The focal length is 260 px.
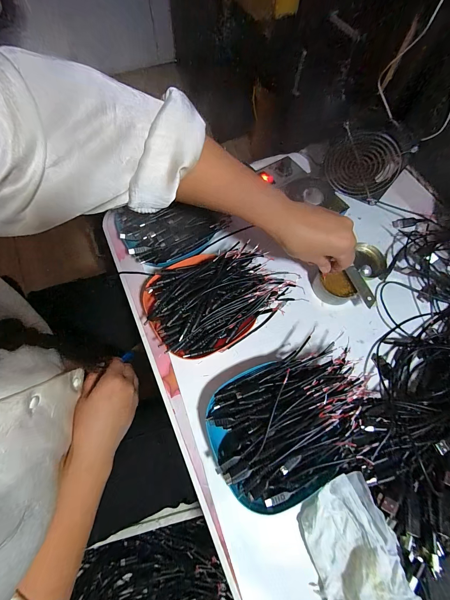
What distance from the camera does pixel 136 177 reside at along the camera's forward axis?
23.7 centimetres

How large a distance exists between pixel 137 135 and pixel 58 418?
0.289m

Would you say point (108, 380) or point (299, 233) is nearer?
point (299, 233)

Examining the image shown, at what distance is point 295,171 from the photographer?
440mm

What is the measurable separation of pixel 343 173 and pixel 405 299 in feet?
0.760

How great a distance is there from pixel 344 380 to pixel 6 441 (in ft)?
1.078

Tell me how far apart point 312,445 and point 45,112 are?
1.280 feet

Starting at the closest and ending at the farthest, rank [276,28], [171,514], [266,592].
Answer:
[266,592] → [171,514] → [276,28]

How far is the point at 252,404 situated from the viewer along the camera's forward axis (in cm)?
29.7

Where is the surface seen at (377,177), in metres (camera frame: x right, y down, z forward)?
(0.256, -0.205, 0.431)

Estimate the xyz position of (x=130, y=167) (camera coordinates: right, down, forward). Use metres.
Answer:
(-0.085, -0.119, 0.232)

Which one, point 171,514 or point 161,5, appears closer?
point 171,514

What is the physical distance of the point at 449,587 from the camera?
1.621ft

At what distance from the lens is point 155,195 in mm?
254

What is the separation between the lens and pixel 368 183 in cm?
44.4

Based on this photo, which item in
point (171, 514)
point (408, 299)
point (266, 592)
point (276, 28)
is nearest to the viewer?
point (266, 592)

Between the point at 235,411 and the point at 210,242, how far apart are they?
9.31 inches

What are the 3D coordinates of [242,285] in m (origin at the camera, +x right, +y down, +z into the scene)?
(0.023, -0.019, 0.343)

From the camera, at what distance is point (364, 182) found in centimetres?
44.3

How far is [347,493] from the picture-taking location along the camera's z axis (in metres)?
0.255

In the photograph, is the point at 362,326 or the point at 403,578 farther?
the point at 362,326

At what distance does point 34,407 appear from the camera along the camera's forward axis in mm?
239

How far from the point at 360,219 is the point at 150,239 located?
0.366 meters
